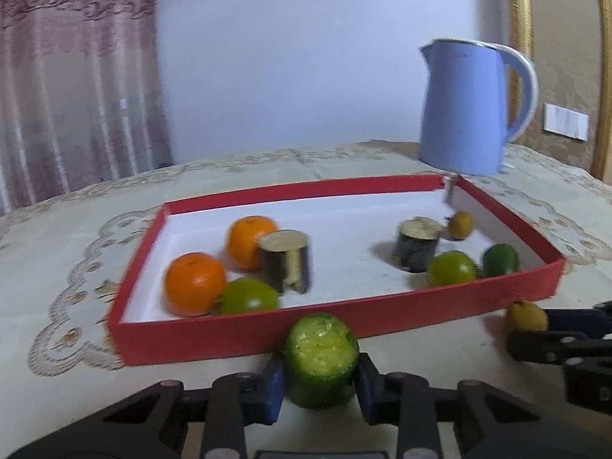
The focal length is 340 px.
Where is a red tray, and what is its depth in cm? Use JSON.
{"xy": [161, 339], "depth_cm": 16.4}
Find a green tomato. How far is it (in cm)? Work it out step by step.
Position in the image: (244, 294)
Edge pixels: (220, 297), (275, 291)
Size in the image = √((275 − 220)² + (297 − 291)²) = 55 px
Actual size ≈ 3.2 cm
Depth = focal length × actual size ÷ size in the image = 340 × 3.2 ÷ 55 = 19.8 cm
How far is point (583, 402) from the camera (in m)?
0.103
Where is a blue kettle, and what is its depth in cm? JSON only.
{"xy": [466, 132], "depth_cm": 46.9}
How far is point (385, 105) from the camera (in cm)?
101.4
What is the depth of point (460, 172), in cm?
49.9
